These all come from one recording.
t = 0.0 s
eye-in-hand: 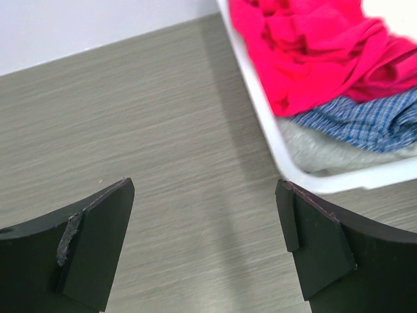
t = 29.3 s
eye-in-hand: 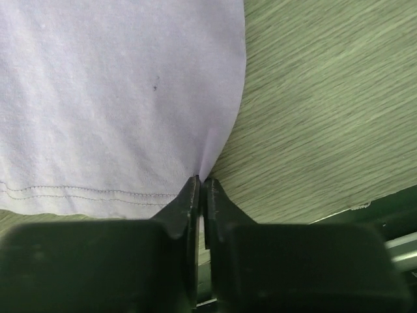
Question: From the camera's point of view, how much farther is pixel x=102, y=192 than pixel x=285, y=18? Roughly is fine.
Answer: 43 millimetres

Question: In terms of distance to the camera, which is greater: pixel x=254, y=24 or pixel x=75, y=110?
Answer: pixel x=75, y=110

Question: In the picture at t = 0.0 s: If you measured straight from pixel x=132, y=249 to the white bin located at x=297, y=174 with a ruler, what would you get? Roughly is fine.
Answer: 218 millimetres

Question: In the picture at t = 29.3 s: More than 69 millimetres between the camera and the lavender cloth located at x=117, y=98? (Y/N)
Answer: Y

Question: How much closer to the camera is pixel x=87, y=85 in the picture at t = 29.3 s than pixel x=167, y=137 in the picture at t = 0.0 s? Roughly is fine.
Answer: 226 millimetres

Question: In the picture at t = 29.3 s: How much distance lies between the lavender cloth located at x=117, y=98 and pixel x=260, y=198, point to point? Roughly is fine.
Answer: 100 millimetres

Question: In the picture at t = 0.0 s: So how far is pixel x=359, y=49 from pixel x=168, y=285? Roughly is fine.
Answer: 321 millimetres

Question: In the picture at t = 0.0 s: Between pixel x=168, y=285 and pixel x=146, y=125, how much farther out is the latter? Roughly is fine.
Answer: 90 millimetres

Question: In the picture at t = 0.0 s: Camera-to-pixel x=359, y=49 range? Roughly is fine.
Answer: 246 millimetres

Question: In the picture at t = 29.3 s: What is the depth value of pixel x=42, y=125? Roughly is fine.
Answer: 153 millimetres

